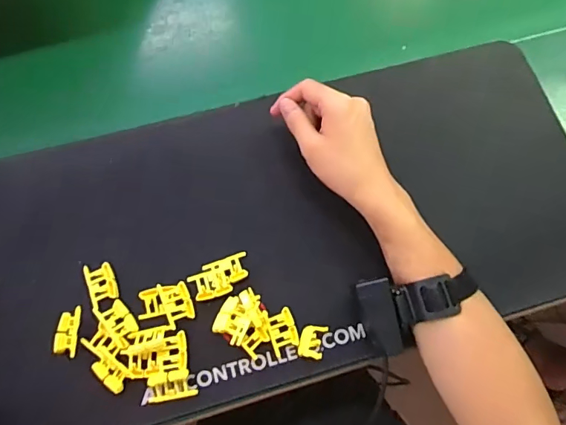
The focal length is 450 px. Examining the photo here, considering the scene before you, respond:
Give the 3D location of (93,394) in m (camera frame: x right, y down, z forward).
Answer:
(-0.172, 0.165, 0.409)

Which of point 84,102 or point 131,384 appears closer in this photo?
point 131,384

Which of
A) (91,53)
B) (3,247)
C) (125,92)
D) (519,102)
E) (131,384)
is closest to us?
(131,384)

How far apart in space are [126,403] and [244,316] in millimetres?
130

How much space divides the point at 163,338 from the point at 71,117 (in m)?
0.52

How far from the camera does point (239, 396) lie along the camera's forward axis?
0.42 meters

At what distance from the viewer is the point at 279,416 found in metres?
0.52

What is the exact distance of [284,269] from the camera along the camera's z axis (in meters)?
0.45

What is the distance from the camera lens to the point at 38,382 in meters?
0.41

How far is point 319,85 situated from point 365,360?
27.0cm

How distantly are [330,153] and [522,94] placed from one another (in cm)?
37.2

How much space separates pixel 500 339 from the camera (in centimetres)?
39.2

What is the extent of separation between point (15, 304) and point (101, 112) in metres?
0.46

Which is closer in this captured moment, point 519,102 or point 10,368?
point 10,368

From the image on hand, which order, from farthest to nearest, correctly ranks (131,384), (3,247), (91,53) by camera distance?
(91,53), (3,247), (131,384)

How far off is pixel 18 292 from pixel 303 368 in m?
0.29

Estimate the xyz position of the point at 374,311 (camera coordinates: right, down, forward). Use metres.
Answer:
(0.082, 0.089, 0.403)

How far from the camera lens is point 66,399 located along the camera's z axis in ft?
1.34

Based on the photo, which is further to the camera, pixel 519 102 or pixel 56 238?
pixel 519 102

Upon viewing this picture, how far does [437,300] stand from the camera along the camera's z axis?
1.279ft

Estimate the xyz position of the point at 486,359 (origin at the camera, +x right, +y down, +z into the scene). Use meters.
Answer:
(0.178, 0.128, 0.393)

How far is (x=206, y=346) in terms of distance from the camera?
1.396ft

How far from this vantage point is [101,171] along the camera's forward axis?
484 mm
